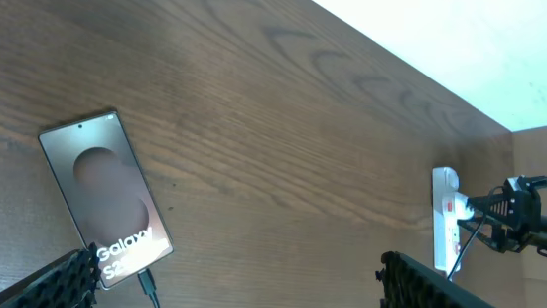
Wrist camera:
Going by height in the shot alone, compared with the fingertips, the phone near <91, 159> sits higher.
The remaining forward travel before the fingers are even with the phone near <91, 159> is 8.4 inches.
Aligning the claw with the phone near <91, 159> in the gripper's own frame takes 6.1 inches to the left and 2.8 inches down.
